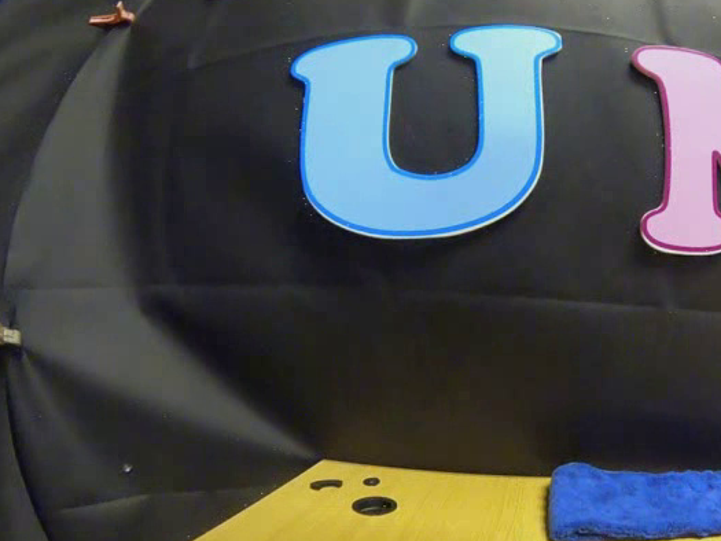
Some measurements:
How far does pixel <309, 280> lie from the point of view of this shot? The camera is 0.537m from pixel <309, 280>.
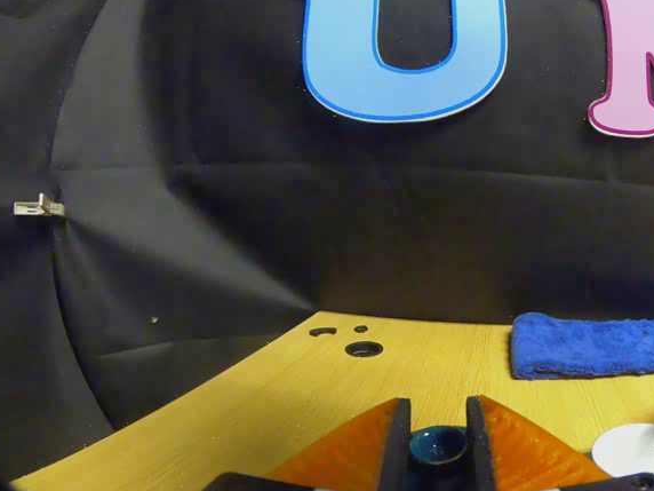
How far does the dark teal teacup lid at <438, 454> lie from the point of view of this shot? The camera is 0.109m from the dark teal teacup lid at <438, 454>.
